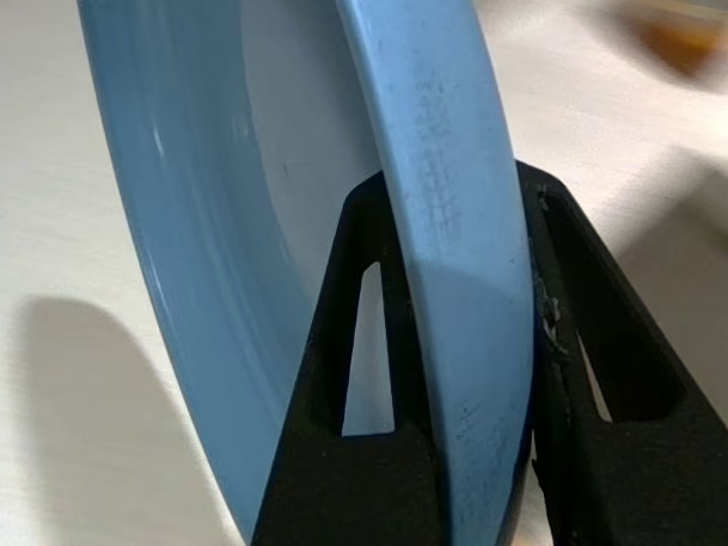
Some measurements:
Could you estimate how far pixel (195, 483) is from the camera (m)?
about 0.35 metres
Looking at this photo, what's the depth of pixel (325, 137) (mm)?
about 180 millimetres
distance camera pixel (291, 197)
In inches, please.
about 8 inches
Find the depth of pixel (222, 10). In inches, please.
about 8 inches
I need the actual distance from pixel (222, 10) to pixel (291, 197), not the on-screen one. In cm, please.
about 5 centimetres
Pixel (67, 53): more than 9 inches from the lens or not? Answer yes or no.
yes
